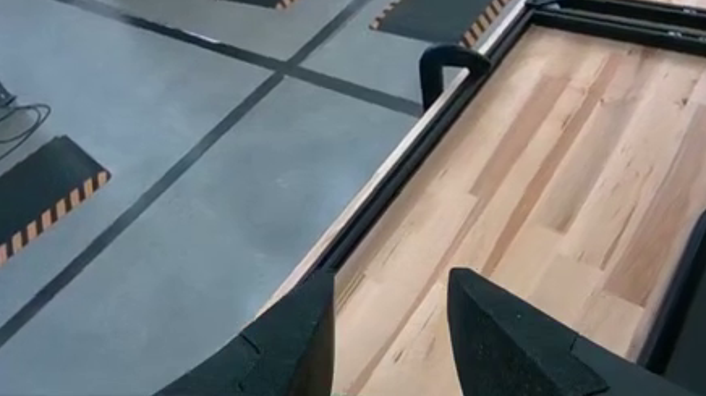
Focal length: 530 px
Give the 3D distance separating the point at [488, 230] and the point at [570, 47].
~0.34 m
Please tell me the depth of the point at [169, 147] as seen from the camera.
~2.19 m
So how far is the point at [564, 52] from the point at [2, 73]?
~3.16 m
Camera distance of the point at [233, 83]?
~2.40 m
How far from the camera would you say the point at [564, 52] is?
~0.73 m
